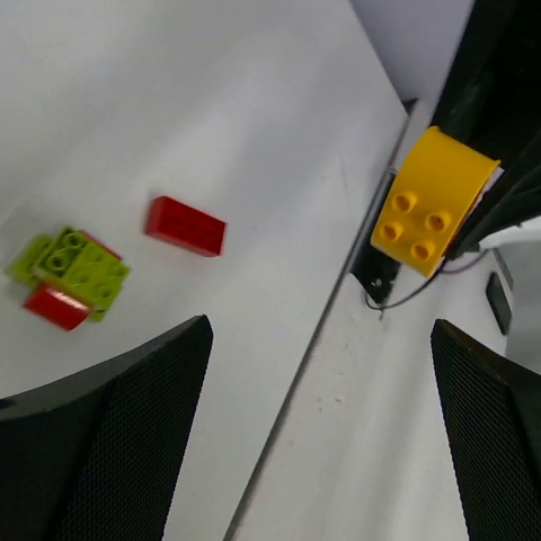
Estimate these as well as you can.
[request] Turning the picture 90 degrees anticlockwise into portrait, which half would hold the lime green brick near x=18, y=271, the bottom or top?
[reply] bottom
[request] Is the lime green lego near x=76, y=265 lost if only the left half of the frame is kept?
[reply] no
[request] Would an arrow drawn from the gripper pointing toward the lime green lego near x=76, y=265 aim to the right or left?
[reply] left
